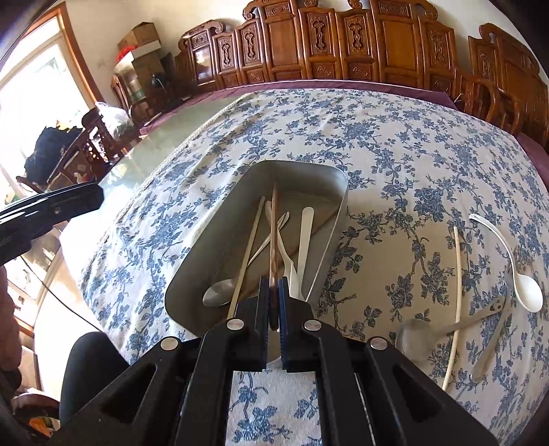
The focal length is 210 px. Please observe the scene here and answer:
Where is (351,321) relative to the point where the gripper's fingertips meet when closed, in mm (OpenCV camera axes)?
(71, 46, 43)

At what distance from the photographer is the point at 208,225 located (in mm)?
210

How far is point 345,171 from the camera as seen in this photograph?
29.1cm

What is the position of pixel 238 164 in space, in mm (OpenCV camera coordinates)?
(-61, -120, 361)

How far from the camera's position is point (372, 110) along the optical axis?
0.402 metres

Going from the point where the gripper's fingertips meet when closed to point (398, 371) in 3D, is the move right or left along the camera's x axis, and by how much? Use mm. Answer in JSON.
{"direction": "right", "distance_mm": 42}

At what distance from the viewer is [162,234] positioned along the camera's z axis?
0.301 meters

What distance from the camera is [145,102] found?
1257 mm

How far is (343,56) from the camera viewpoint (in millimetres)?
847

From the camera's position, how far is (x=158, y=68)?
4.138 ft

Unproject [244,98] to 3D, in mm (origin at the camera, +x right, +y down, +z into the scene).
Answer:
(-97, -455, 617)

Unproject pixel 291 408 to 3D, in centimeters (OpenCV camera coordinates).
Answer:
(1.6, 15.3, 13.5)

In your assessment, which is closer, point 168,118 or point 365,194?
point 365,194

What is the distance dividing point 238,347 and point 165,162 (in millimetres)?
508

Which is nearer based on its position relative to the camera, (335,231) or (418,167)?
(335,231)

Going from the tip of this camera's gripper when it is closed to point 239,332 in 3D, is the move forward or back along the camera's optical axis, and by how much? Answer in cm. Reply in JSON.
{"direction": "back", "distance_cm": 5.4}

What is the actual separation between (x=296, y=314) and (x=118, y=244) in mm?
380

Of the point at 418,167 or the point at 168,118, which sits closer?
the point at 418,167

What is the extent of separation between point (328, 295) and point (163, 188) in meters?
0.368

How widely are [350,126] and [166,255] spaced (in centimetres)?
40.3

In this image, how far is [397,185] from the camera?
254mm

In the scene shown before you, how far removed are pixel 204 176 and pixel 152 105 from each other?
5.214 ft

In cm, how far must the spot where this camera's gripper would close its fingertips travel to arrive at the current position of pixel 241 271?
10.4

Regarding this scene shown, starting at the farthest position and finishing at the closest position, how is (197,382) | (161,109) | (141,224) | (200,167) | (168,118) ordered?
(161,109) → (168,118) → (200,167) → (141,224) → (197,382)

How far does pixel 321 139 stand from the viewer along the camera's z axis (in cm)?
34.6

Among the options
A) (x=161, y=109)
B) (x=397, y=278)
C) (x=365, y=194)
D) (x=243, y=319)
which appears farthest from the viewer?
(x=161, y=109)
